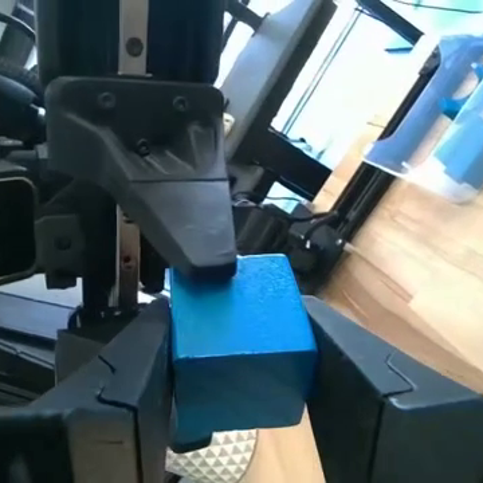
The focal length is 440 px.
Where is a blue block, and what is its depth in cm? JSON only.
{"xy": [240, 337], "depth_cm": 8.8}
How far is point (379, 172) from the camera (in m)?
0.656
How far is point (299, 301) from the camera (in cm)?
9.5
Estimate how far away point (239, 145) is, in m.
1.010
